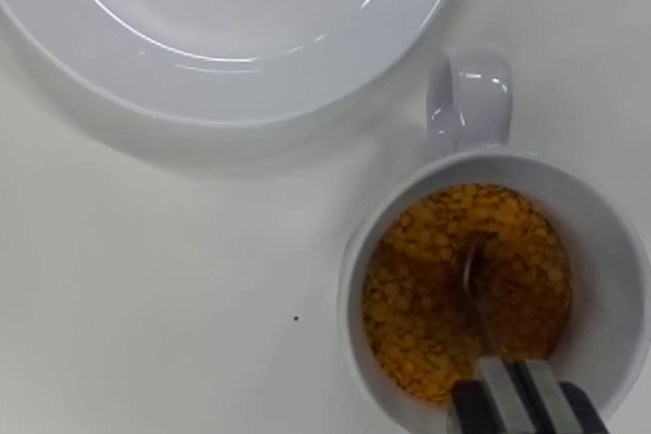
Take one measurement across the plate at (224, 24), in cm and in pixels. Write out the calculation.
Real size ≈ 15.1 cm
Opposite edges: (15, 25), (426, 25)
Size in the image = 426 − 15 = 411 px
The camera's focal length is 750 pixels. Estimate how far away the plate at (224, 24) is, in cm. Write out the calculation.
Distance from the camera = focal length × real size ÷ size in the image = 750 × 15.1 ÷ 411 = 27.6 cm
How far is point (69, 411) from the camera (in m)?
0.304
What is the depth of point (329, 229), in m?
0.300
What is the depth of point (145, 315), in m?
0.301
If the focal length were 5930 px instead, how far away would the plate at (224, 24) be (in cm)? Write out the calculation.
Distance from the camera = focal length × real size ÷ size in the image = 5930 × 15.1 ÷ 411 = 217.9 cm
